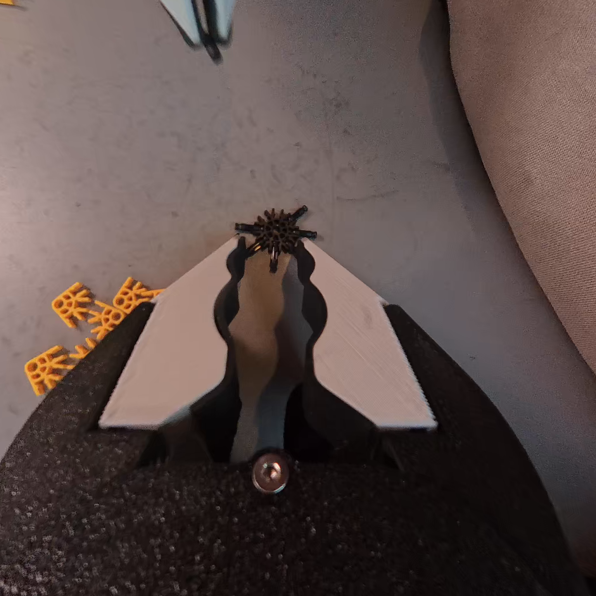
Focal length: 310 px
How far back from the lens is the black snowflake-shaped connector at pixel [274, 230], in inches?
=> Depth: 6.0 inches.
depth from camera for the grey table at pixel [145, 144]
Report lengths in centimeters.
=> It's about 15.1 centimeters away.
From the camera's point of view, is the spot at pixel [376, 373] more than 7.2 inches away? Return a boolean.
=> false
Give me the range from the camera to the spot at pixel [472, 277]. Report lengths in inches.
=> Somewhere near 6.8 inches.
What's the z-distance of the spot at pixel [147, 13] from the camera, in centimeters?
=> It's about 16.3 centimeters away.
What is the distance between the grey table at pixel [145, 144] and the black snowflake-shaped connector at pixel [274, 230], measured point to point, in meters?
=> Just about 0.081 meters.
